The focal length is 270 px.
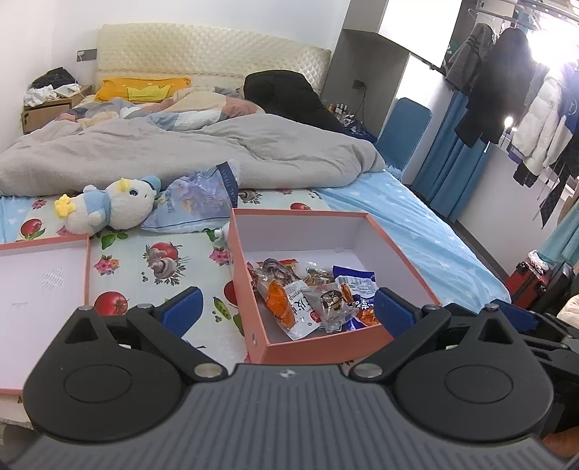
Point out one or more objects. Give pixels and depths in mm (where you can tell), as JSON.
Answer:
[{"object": "red suitcase", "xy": [528, 282]}, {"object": "tissue pack", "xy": [195, 203], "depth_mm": 611}, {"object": "plush duck", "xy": [112, 206], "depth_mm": 489}, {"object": "salmon-pink box", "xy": [318, 347], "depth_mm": 336}, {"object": "rumpled grey duvet", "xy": [181, 152], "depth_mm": 760}, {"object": "box lid", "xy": [40, 289]}]

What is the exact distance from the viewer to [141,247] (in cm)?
52.3

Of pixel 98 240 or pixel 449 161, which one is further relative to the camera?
pixel 449 161

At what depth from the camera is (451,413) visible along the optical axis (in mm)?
39

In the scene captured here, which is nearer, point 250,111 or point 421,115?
point 250,111

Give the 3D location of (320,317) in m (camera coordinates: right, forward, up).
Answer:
(0.054, 0.456, -0.160)

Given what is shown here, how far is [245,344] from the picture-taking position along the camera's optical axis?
0.42 meters

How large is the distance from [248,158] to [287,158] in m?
0.15

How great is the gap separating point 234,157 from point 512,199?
225.6 cm

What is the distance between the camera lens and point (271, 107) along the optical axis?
4.200ft

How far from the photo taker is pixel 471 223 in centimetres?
213.9

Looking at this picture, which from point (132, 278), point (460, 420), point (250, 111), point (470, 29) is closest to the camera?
point (460, 420)

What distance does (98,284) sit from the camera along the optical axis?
1.356ft

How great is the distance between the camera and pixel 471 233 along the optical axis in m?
2.14

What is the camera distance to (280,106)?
4.124ft

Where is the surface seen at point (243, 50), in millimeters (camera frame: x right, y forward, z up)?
(-336, 1653, 1293)

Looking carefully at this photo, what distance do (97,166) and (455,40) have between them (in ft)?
8.74

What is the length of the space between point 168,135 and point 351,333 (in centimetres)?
86.8
